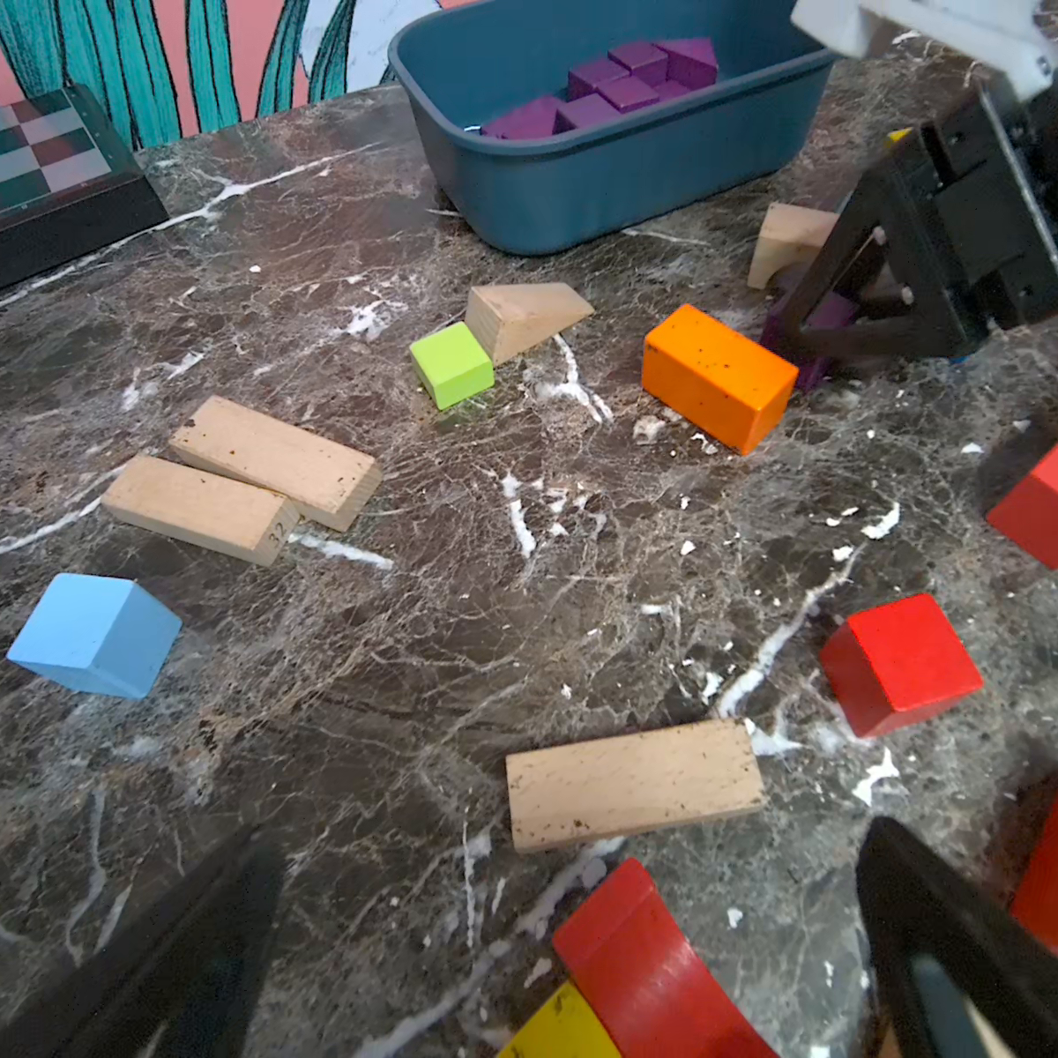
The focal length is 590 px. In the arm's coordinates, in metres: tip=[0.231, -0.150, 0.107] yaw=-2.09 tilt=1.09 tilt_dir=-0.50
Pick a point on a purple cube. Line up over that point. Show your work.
Purple cube: pixel (642, 56)
Going straight down, the gripper lands at: (578, 900)
Error right in the picture ≈ 0.049 m
Error up in the picture ≈ 0.444 m
Picture right, in the arm's axes = (cos(yaw), sin(yaw)) = (cos(-2.09), sin(-2.09)) = (-0.496, -0.868)
Picture up, in the arm's axes = (-sin(yaw), cos(yaw)) = (0.868, -0.496)
Move = error right × picture right + error up × picture up = 0.049 × (-0.496, -0.868) + 0.444 × (0.868, -0.496) = (0.361, -0.263) m
New position = tip + move = (0.231, -0.150) + (0.361, -0.263) = (0.592, -0.413) m
Length of the move = √(0.361² + (-0.263)²) = 0.447 m
Lined up already (within 0.02 m)? 0.447 ≥ 0.02, so no
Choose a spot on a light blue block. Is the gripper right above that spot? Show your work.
Light blue block: pixel (95, 641)
Going straight down, the gripper lands at: (578, 900)
Error right in the picture ≈ -0.153 m
Error up in the picture ≈ 0.064 m
Picture right, in the arm's axes = (cos(yaw), sin(yaw)) = (cos(-2.09), sin(-2.09)) = (-0.496, -0.868)
Picture up, in the arm's axes = (-sin(yaw), cos(yaw)) = (0.868, -0.496)
Move = error right × picture right + error up × picture up = -0.153 × (-0.496, -0.868) + 0.064 × (0.868, -0.496) = (0.131, 0.101) m
New position = tip + move = (0.231, -0.150) + (0.131, 0.101) = (0.362, -0.049) m
Length of the move = √(0.131² + 0.101²) = 0.165 m
Lined up (within 0.02 m)? 0.165 ≥ 0.02, so no
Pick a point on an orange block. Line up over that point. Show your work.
Orange block: pixel (712, 372)
Going straight down, the gripper lands at: (578, 900)
Error right in the picture ≈ 0.058 m
Error up in the picture ≈ 0.171 m
Picture right, in the arm's axes = (cos(yaw), sin(yaw)) = (cos(-2.09), sin(-2.09)) = (-0.496, -0.868)
Picture up, in the arm's axes = (-sin(yaw), cos(yaw)) = (0.868, -0.496)
Move = error right × picture right + error up × picture up = 0.058 × (-0.496, -0.868) + 0.171 × (0.868, -0.496) = (0.120, -0.135) m
New position = tip + move = (0.231, -0.150) + (0.120, -0.135) = (0.351, -0.285) m
Length of the move = √(0.120² + (-0.135)²) = 0.181 m
Lined up already (within 0.02 m)? 0.181 ≥ 0.02, so no
